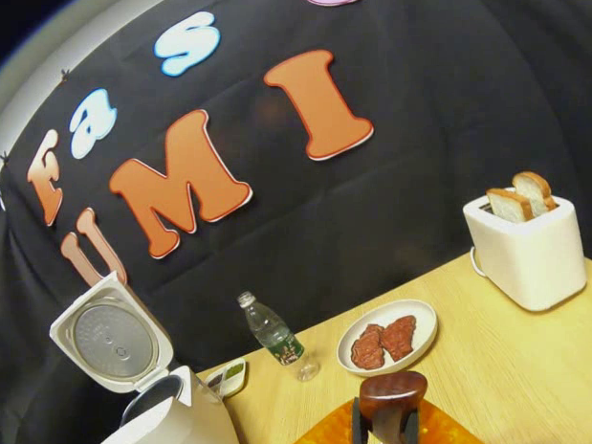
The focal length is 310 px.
1. Looking at this photo, what's the depth of the wooden spoon at <392, 394>? (in millimeters) Roughly is fine. Tell me briefly.
The camera is 97 mm from the wooden spoon at <392, 394>.
2. How far back from the lens is the bench at <579, 372>? (in millimeters) Roughly is fine. Tell me briefly.
I'd estimate 189 mm.
3. what depth is the spot at <343, 366> at
(in millimeters) Roughly is fine. Tell me briefly.
457 mm.
4. The spot at <485, 352> vs the spot at <447, 333>, which is nearer the lens? Tell me briefly.
Going with the spot at <485, 352>.
